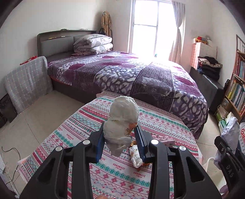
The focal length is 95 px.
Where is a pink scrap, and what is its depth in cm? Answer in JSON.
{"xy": [165, 139], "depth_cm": 31.3}
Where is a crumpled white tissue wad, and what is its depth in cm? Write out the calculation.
Position in the image: (122, 119)
Edge pixels: (105, 121), (132, 129)
Size in pixels = √((132 - 105)² + (129 - 121)²) = 28 px
Physical size ≈ 3.0 cm
Distance from the camera = focal length · physical size / size in pixels = 95 · 3.0 / 28 = 10.2 cm
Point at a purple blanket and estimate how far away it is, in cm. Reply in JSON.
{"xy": [137, 76], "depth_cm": 60.8}
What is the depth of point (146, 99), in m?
0.543
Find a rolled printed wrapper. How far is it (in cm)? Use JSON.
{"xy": [136, 156], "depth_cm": 24.2}
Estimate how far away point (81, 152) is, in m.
0.061
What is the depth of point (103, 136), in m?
0.094
